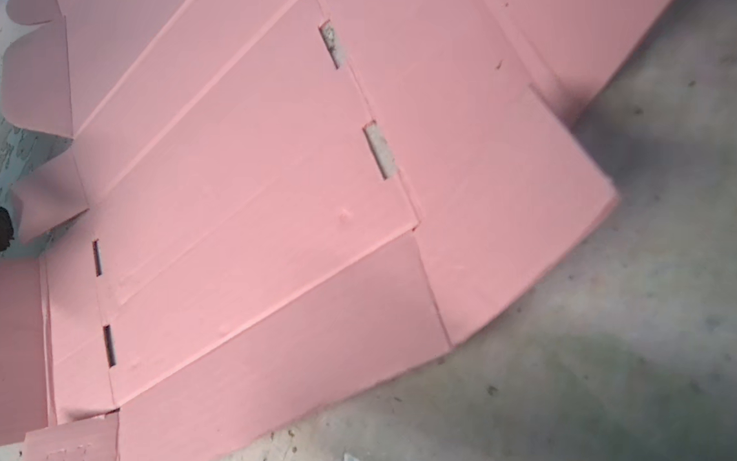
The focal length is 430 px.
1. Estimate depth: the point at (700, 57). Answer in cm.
About 11.8 centimetres
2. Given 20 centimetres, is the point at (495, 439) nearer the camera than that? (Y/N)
Y
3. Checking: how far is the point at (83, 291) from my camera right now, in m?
About 0.197 metres
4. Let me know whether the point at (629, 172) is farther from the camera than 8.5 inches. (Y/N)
N
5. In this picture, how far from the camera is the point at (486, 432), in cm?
About 11.2 centimetres
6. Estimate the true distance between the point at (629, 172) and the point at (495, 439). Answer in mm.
About 67 millimetres
